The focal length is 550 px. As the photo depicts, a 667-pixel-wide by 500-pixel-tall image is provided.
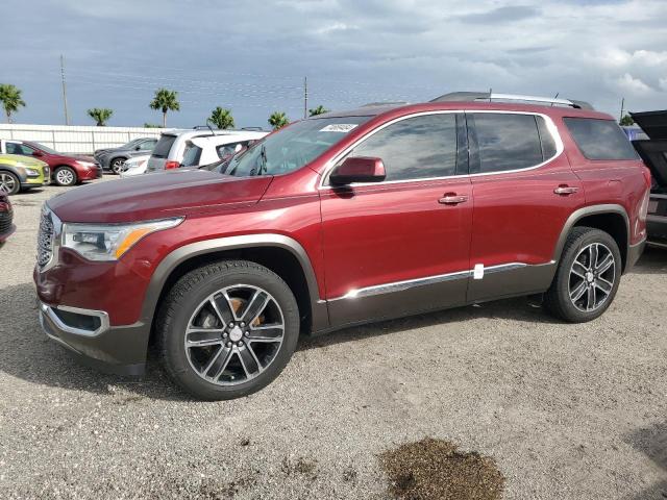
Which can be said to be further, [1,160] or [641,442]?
[1,160]

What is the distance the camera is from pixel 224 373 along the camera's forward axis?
11.0 ft

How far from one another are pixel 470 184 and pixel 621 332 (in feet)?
6.37

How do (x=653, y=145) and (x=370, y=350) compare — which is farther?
(x=653, y=145)

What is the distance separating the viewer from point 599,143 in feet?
15.6

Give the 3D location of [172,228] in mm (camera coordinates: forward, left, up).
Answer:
(2998, 885, 117)

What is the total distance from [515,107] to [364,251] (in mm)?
1905

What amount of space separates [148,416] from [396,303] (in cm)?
173

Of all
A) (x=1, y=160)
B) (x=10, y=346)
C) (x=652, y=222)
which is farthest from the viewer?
(x=1, y=160)

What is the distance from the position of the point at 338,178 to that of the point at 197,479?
1864 millimetres

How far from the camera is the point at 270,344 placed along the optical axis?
11.1ft

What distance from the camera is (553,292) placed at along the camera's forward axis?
4.59m

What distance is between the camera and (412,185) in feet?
12.2

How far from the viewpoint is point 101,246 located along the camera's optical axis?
2.96m

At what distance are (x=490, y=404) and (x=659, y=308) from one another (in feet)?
9.66

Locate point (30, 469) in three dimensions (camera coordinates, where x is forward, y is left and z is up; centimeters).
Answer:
(261, 145, -105)

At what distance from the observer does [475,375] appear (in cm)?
370

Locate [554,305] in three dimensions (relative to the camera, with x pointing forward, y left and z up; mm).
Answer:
(4641, -1885, -474)

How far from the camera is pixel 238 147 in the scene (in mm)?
8508

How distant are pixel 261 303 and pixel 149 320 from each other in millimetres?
640

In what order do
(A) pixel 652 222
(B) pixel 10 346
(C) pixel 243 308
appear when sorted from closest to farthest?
(C) pixel 243 308 < (B) pixel 10 346 < (A) pixel 652 222

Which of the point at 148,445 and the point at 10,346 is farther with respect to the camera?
the point at 10,346

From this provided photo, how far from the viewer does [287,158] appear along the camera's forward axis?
383cm
